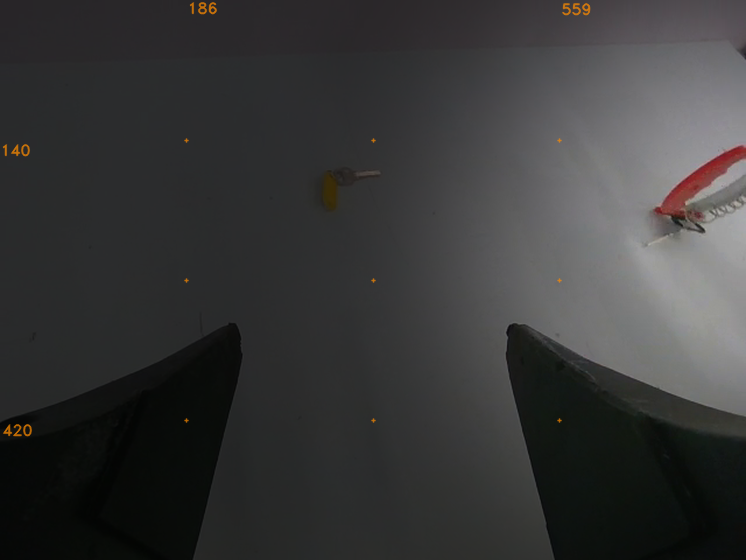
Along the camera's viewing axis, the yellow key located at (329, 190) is 49.0 cm out.
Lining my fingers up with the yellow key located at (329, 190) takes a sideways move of 4.8 cm left.
